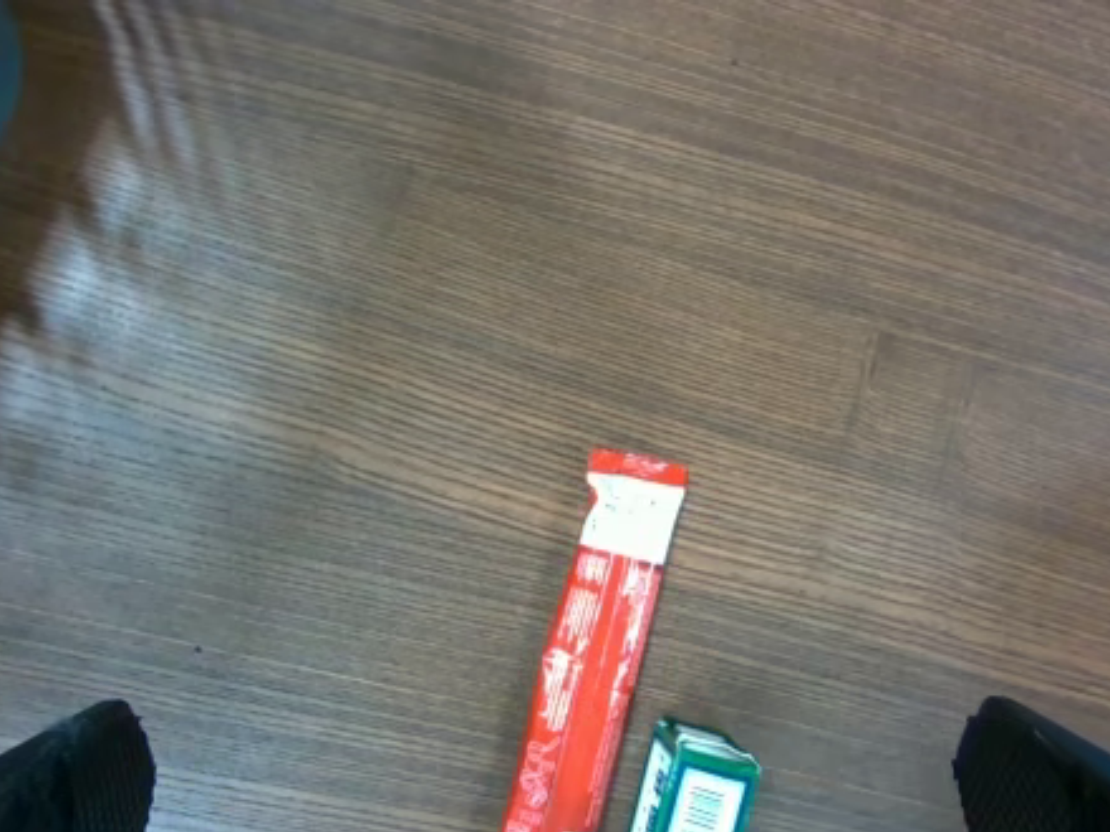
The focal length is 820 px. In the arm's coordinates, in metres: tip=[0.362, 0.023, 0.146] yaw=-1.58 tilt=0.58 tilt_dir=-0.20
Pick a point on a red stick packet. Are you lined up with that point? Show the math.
Red stick packet: at (639, 482)
Where the gripper would land: (492, 620)
Error right in the picture ≈ 0.044 m
Error up in the picture ≈ 0.042 m
Picture right, in the arm's axes = (cos(yaw), sin(yaw)) = (cos(-1.58), sin(-1.58)) = (-0.009, -1.000)
Picture up, in the arm's axes = (-sin(yaw), cos(yaw)) = (1.000, -0.009)
Move = error right × picture right + error up × picture up = 0.044 × (-0.009, -1.000) + 0.042 × (1.000, -0.009) = (0.042, -0.044) m
Goal = tip + move = (0.362, 0.023) + (0.042, -0.044) = (0.404, -0.021) m
Distance to move = √(0.042² + (-0.044)²) = 0.061 m
Lined up (within 0.02 m)? 0.061 ≥ 0.02, so no
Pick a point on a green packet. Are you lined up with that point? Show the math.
Green packet: at (700, 777)
Where the gripper would land: (492, 620)
Error right in the picture ≈ 0.055 m
Error up in the picture ≈ -0.040 m
Picture right, in the arm's axes = (cos(yaw), sin(yaw)) = (cos(-1.58), sin(-1.58)) = (-0.009, -1.000)
Picture up, in the arm's axes = (-sin(yaw), cos(yaw)) = (1.000, -0.009)
Move = error right × picture right + error up × picture up = 0.055 × (-0.009, -1.000) + (-0.040) × (1.000, -0.009) = (-0.040, -0.055) m
Goal = tip + move = (0.362, 0.023) + (-0.040, -0.055) = (0.322, -0.032) m
Distance to move = √((-0.040)² + (-0.055)²) = 0.068 m
Lined up (within 0.02 m)? 0.068 ≥ 0.02, so no
